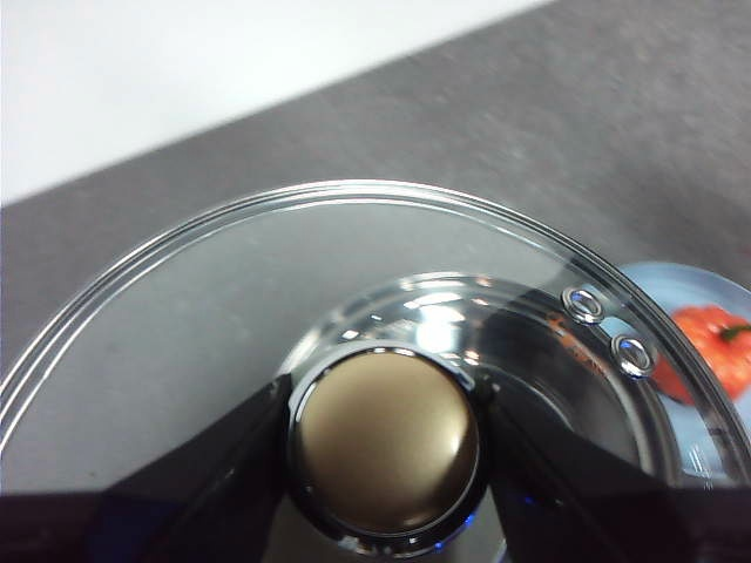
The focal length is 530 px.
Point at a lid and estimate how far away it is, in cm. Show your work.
Position in the image: (249, 292)
Opposite edges: (37, 337), (679, 332)
Span in pixels = √((679 − 37)² + (337 − 332)²) = 642 px
Real span ≈ 19.6 cm
Depth = focal length × real span / span in pixels = 530 × 19.6 / 642 = 16.2 cm
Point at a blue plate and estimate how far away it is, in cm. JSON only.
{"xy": [676, 286], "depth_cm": 51.8}
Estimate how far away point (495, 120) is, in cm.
70.3
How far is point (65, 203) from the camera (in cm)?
65.9
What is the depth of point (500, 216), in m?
0.190
